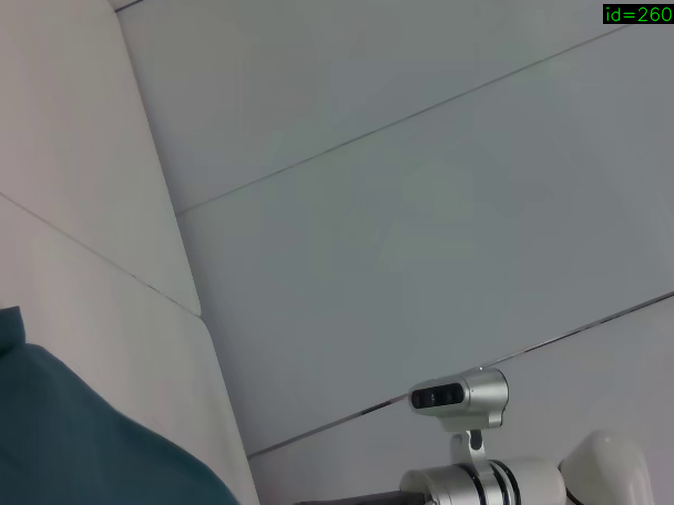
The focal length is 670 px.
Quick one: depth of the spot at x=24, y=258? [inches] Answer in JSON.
{"value_in": 20.8}
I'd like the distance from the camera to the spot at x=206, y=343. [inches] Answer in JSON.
{"value_in": 36.1}
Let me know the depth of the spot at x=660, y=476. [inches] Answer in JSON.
{"value_in": 32.1}
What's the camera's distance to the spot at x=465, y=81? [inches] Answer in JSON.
{"value_in": 39.8}
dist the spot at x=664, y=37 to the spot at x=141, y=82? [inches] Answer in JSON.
{"value_in": 31.5}
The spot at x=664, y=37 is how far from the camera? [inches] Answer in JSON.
{"value_in": 38.4}
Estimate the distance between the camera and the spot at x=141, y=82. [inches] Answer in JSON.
{"value_in": 44.1}
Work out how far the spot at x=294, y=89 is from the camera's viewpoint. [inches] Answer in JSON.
{"value_in": 41.8}
